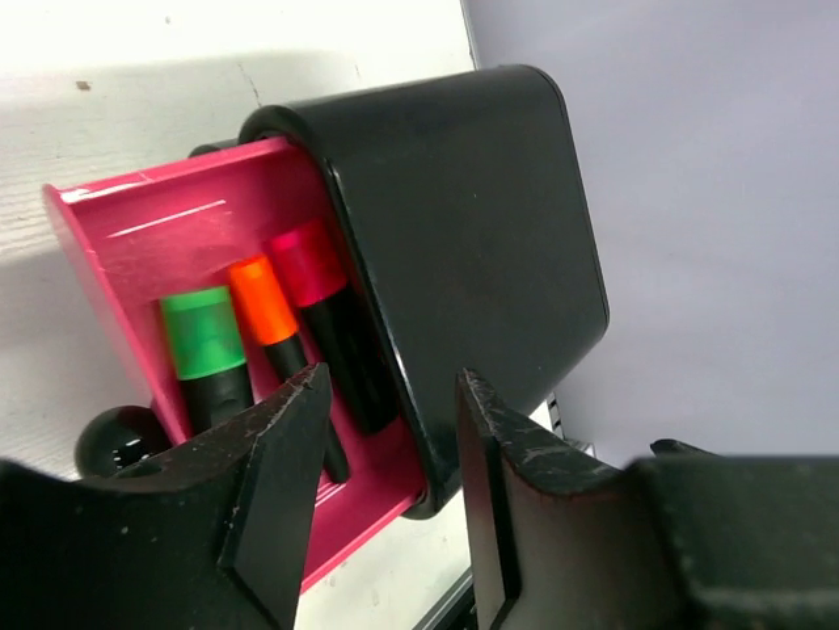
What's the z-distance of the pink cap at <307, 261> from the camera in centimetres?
22.8

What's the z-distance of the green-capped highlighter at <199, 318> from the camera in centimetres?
19.3

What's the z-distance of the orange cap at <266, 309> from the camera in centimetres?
21.6

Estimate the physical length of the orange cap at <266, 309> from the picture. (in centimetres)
3.6

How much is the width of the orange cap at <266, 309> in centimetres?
1.8

